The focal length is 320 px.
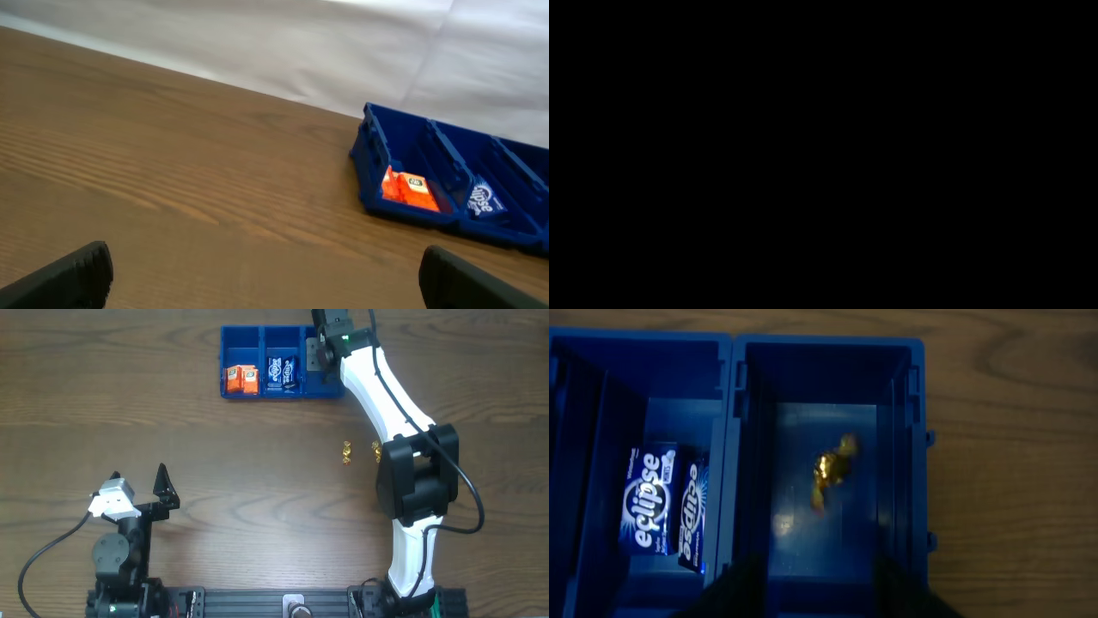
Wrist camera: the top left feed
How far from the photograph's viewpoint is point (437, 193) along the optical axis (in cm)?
39.3

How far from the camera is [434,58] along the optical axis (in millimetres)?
536

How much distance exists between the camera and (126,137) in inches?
15.74

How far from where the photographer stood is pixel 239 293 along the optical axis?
26.7 cm

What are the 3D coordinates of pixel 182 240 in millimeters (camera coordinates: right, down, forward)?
(-85, 79, 294)

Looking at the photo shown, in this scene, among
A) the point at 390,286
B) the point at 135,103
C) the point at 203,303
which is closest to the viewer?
the point at 203,303

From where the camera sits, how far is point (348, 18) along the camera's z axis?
51.2 cm

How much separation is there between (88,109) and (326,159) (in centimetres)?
34.1

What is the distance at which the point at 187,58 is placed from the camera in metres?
0.58

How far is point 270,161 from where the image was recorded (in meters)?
0.43

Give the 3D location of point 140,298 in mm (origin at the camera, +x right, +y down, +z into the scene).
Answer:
(-103, 110, 241)

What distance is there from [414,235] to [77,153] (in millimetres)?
399

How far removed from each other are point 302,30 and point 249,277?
40.6 cm

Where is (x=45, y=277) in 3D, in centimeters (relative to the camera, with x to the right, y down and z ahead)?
(-5.4, 2.9, 7.3)

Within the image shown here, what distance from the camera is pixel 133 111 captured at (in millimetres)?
450

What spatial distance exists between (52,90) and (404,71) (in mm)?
557

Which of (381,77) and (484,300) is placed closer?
(484,300)

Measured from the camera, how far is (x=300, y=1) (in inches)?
19.87

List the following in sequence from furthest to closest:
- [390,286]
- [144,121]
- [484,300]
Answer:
[144,121], [390,286], [484,300]

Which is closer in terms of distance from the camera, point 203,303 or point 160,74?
point 203,303

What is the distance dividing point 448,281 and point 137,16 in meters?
0.61

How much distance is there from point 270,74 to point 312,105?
97 mm

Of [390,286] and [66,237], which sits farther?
[390,286]
